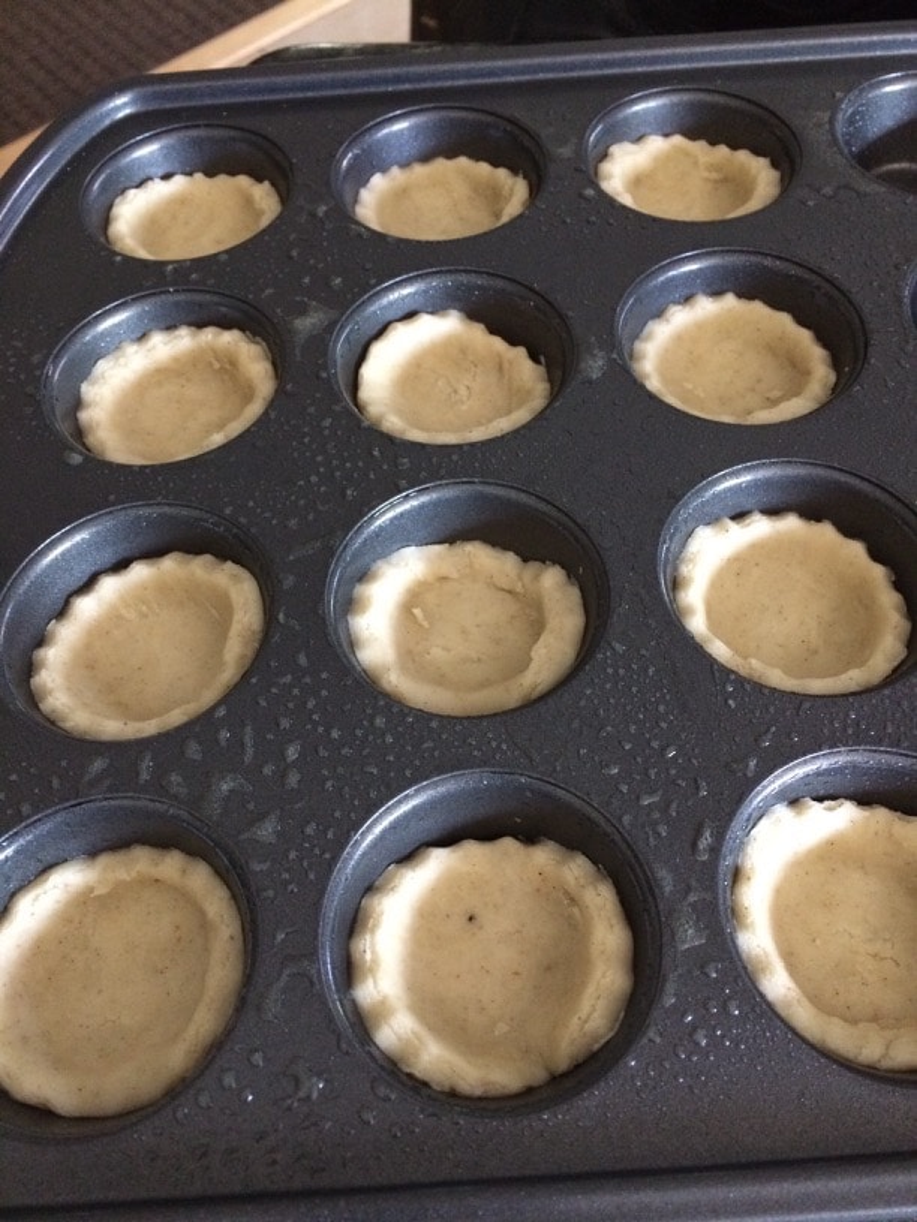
### For a two-finger grasp, how wide is the muffin tin cup located at 490,821?
4.8 centimetres

### Quick check: width of the dough pressed into cup located at 490,963?
4.0 centimetres

### Compute the norm of the vector from the dough pressed into cup located at 490,963 to the muffin tin cup located at 490,821.
2.1 centimetres

